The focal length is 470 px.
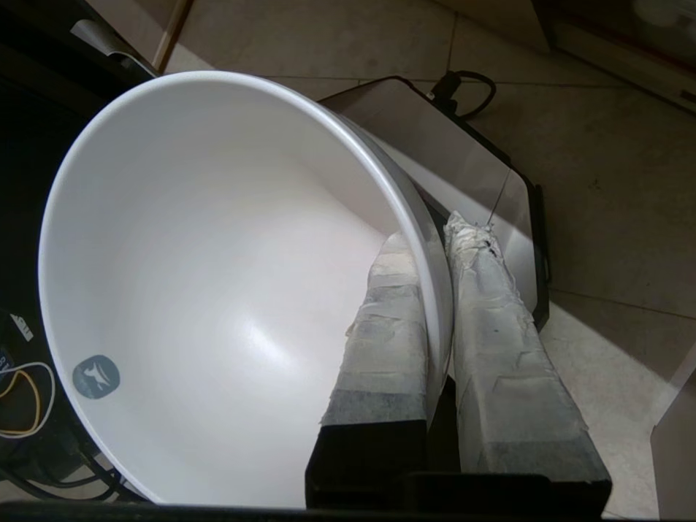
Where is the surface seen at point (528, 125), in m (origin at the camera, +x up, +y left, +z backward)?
(0.226, -0.300, -0.755)

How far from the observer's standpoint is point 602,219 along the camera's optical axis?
27.37 inches

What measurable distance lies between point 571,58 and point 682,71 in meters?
0.198

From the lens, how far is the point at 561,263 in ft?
2.388

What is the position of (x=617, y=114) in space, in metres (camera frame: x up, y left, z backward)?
(0.227, -0.416, -0.685)

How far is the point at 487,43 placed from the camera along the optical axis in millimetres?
790

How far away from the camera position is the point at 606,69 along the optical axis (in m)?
0.655

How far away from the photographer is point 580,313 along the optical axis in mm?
709

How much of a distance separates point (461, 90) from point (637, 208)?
0.355 metres

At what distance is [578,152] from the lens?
2.344 feet

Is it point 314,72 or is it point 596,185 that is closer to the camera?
point 596,185

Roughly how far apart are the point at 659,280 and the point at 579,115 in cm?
28.4

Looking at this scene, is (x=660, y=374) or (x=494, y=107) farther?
(x=494, y=107)

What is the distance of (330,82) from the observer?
94.6 centimetres

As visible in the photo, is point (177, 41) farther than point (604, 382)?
Yes

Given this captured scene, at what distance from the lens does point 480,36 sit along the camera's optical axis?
795 millimetres

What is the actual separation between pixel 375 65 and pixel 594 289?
569 millimetres

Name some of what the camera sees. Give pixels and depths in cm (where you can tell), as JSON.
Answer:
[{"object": "tiled floor", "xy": [657, 181], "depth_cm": 65.6}, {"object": "small plain white ceramic bowl", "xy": [220, 290]}]
